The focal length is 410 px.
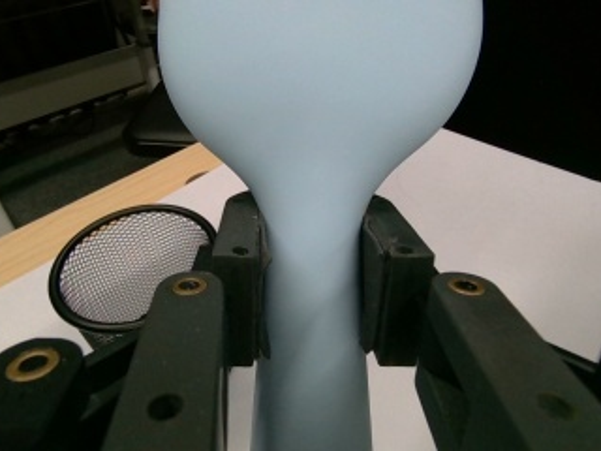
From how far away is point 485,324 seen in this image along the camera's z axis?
2.48 inches

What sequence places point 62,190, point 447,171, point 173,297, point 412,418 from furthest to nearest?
point 62,190 → point 447,171 → point 412,418 → point 173,297

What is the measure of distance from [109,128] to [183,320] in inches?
80.55

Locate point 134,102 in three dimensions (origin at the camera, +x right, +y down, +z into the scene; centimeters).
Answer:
(-85.5, -63.3, 204.9)

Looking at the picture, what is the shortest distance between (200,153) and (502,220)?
0.351 meters

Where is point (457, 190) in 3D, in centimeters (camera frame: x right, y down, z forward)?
(15.7, -3.5, 41.6)

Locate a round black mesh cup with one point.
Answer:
[128, 269]

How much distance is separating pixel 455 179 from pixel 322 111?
388 mm

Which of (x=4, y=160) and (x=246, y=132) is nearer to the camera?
(x=246, y=132)

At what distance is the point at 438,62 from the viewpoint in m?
0.077

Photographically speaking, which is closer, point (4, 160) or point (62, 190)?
point (62, 190)

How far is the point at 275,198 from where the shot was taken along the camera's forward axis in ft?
0.272

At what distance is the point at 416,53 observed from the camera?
0.075 meters

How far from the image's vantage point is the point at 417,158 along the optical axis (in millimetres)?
461

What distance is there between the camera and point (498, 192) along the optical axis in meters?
0.414

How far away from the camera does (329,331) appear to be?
3.23 inches

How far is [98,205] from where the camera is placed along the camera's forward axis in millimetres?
438

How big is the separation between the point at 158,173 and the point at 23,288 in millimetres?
203
